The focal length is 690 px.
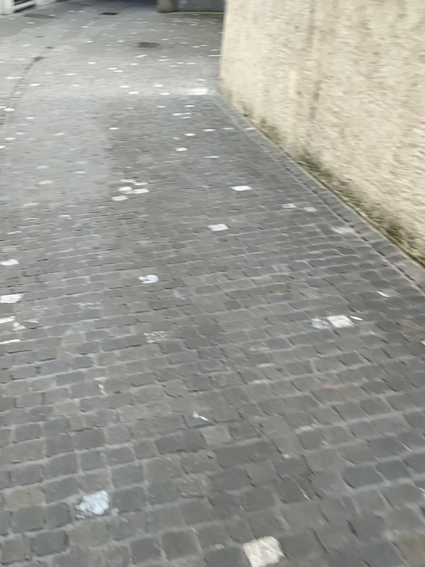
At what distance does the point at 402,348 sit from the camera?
2938 mm

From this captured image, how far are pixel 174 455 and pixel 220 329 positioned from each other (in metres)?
0.91

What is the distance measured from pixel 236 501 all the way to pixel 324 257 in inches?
79.2

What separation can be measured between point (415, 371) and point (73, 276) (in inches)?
73.1

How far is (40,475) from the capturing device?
2.25 m

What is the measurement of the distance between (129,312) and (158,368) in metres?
0.55

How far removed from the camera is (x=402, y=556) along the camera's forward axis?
1905 mm

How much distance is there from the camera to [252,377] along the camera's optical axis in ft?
9.03

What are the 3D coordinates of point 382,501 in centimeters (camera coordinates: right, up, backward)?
(50, -64, -210)

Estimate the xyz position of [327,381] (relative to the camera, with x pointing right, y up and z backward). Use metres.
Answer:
(0.44, -0.38, -2.71)

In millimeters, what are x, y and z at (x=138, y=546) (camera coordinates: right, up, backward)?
(-203, -721, -1966)

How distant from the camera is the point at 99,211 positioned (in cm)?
465

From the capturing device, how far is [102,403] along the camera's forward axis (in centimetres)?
261

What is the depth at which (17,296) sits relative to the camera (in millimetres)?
3512

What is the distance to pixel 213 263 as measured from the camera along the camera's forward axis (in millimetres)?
3830

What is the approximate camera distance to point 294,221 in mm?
4421
